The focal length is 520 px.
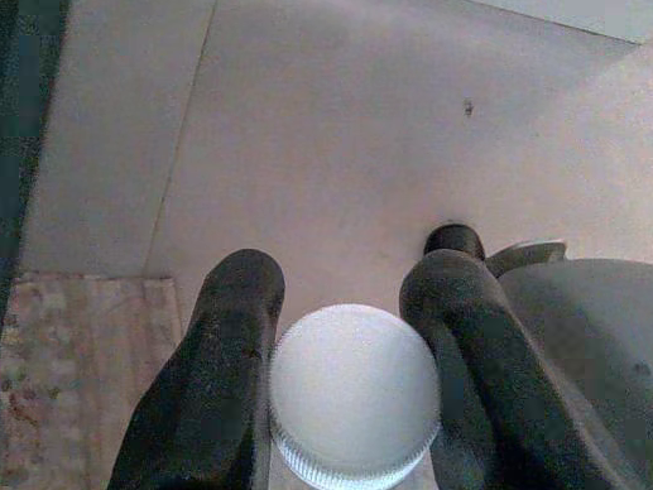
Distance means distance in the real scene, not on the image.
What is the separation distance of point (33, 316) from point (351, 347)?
28.55 inches

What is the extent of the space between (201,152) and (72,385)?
0.346 meters

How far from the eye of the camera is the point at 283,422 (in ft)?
0.245

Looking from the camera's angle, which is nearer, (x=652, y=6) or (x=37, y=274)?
(x=652, y=6)

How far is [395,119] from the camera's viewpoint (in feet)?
2.025

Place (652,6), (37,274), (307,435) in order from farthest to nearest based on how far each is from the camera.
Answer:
(37,274), (652,6), (307,435)

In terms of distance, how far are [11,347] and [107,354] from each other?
0.443ft

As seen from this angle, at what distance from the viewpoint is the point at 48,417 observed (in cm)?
69.4

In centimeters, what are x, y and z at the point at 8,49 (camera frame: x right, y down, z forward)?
(-37.9, -23.2, 64.3)

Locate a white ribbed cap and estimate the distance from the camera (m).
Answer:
(355, 397), 0.077 m

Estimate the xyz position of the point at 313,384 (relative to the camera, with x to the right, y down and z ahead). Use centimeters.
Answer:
(-0.2, 2.0, 7.8)

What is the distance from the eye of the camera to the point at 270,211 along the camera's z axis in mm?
645

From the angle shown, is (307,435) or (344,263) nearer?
(307,435)

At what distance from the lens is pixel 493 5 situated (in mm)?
585

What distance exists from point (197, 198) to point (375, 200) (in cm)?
21.5

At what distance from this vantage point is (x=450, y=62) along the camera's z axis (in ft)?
1.985

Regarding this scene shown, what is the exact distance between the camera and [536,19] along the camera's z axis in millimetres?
591

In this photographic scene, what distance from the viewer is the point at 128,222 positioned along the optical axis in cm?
66.8
